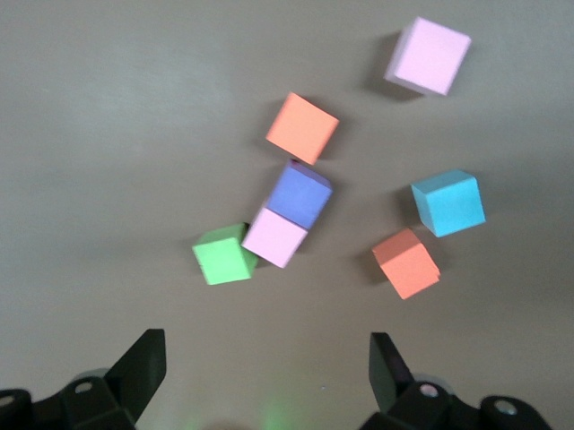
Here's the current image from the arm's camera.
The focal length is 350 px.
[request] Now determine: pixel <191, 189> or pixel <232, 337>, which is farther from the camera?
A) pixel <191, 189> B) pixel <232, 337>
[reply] B)
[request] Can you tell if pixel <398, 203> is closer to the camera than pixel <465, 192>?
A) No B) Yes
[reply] A)
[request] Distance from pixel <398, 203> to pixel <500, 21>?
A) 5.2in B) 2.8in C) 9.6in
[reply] C)
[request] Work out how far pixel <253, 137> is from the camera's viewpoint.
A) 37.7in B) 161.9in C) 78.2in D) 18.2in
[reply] D)
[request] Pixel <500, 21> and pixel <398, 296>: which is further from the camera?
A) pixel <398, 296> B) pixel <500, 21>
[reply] A)
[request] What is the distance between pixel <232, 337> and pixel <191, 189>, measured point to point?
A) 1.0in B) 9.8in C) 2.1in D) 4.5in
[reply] B)
